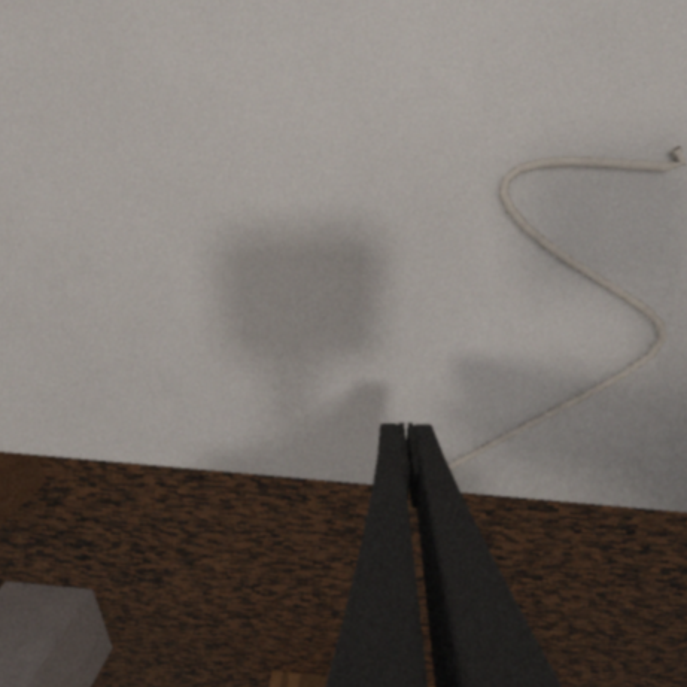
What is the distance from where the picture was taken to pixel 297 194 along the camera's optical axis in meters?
0.155

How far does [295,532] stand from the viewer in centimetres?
129.8

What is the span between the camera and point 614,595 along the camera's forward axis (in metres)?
1.300

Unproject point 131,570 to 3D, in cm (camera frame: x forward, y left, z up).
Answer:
(145.1, 76.0, -81.7)

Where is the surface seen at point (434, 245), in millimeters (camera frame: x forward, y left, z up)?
(158, -38, 41)

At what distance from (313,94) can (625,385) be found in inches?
7.28

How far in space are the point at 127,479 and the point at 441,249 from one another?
4.565 ft

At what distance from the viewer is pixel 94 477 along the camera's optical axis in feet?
4.156

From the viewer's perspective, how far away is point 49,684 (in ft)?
4.398

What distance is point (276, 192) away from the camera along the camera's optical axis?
15.5cm

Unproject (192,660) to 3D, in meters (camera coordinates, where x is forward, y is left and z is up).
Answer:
(1.679, 0.626, -1.333)

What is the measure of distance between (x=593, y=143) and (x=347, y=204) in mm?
94

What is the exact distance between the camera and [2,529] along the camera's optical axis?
4.633 ft

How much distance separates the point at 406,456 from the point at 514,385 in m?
0.109

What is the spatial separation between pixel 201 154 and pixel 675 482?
27.8cm

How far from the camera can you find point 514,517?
1189 millimetres

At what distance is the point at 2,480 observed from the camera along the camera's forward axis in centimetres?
113.0
